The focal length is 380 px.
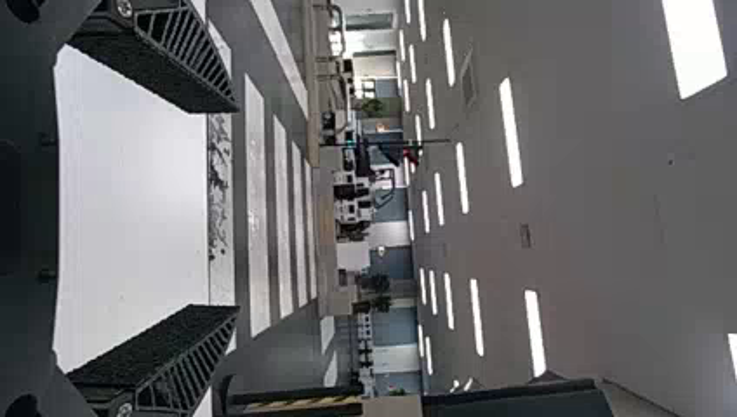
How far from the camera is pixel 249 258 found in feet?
10.018

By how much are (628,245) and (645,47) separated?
123.3 centimetres

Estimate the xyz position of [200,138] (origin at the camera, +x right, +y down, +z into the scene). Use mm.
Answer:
(-1074, -426, 2326)

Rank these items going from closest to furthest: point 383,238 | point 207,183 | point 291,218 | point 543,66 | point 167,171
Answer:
1. point 167,171
2. point 207,183
3. point 543,66
4. point 291,218
5. point 383,238

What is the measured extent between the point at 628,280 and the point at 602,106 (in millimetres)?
1215

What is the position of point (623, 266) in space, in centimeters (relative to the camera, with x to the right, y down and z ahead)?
(169.0, 40.8, 254.6)

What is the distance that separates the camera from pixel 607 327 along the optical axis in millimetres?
2748

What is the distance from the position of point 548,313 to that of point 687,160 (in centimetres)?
215.4

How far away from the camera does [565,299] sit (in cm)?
334.0

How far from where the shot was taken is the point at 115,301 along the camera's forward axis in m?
1.446

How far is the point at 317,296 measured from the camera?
20.820 ft

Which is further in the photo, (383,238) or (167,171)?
(383,238)

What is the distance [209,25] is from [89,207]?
1.741 metres

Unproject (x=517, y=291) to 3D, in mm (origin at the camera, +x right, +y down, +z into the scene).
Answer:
(1698, 1004, 4482)

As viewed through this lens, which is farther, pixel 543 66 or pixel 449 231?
pixel 449 231

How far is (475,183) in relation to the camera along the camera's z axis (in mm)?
5927

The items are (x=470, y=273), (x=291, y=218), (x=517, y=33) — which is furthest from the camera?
(x=470, y=273)

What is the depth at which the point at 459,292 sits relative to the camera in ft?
24.339

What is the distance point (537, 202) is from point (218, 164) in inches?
117.26

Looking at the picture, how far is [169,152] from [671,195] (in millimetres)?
2725

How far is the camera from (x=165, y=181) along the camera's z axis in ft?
6.153

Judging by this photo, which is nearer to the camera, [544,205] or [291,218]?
[544,205]

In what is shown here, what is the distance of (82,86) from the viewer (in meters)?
1.377
